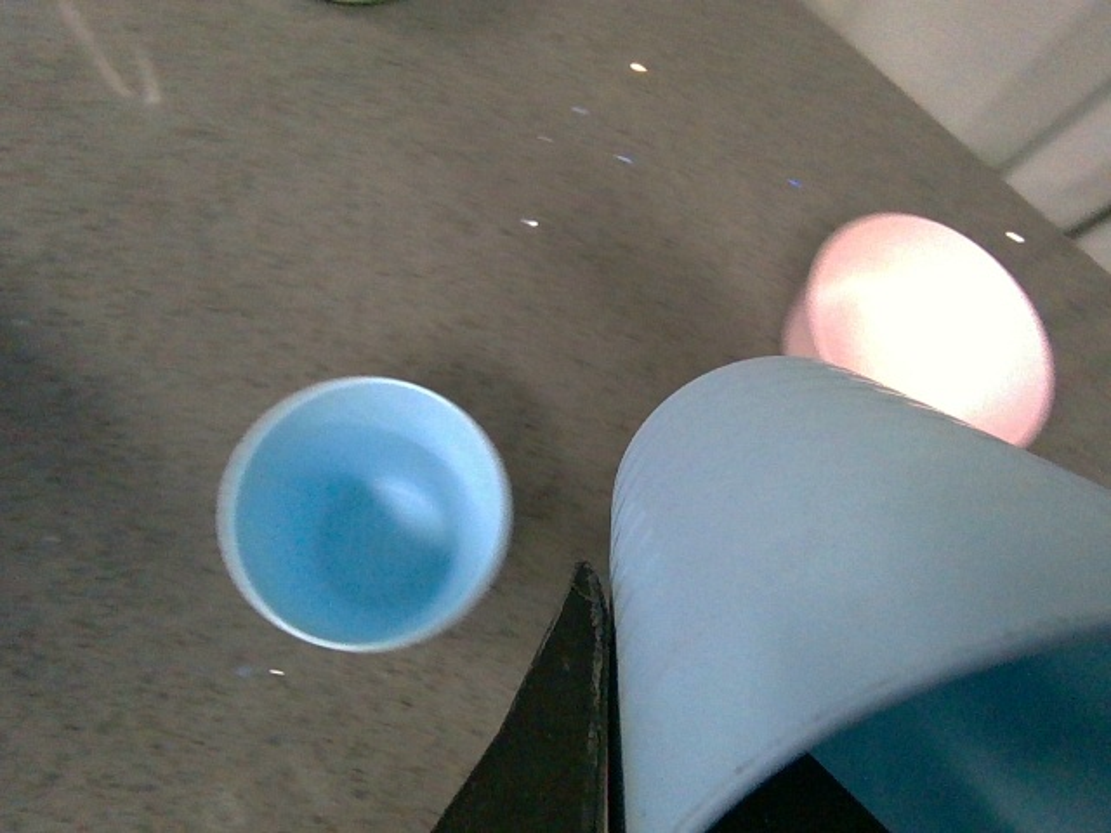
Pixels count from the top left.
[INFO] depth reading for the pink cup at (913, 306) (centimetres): 34
